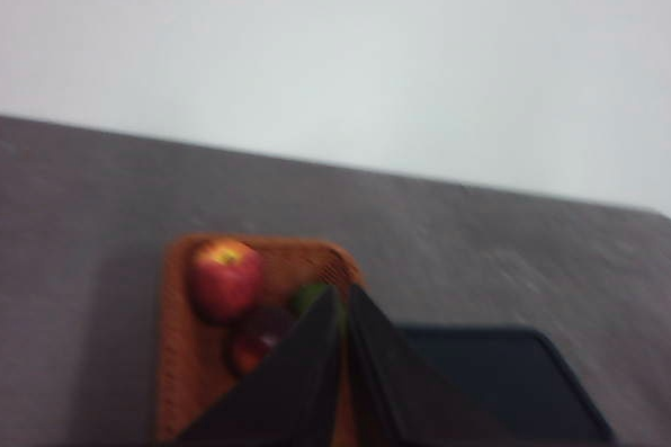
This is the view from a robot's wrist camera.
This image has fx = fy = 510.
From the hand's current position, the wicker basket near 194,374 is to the left.
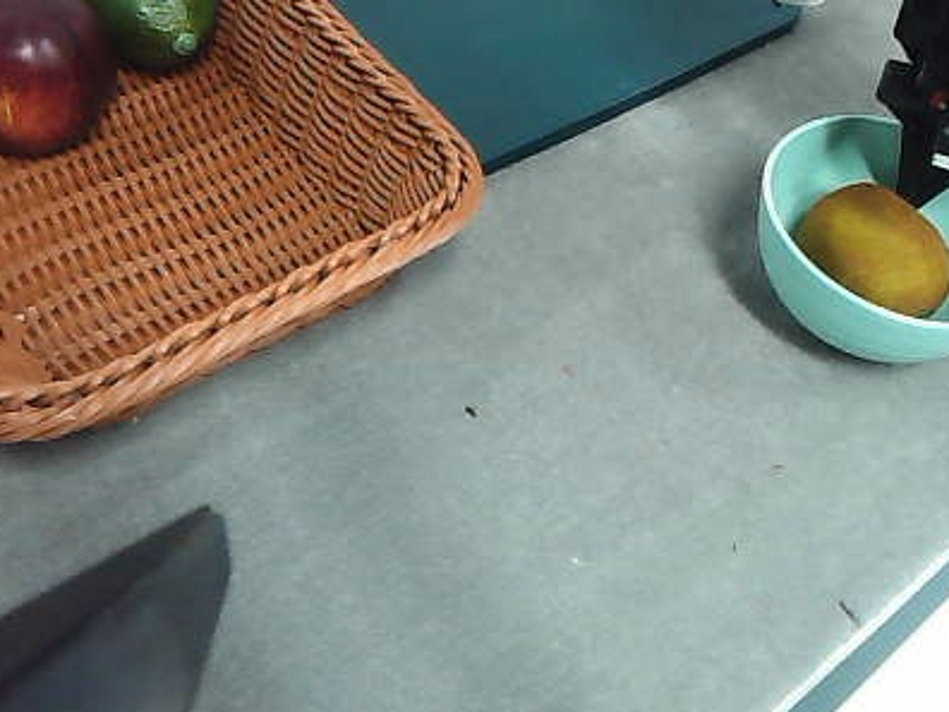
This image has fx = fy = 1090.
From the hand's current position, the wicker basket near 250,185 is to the left.
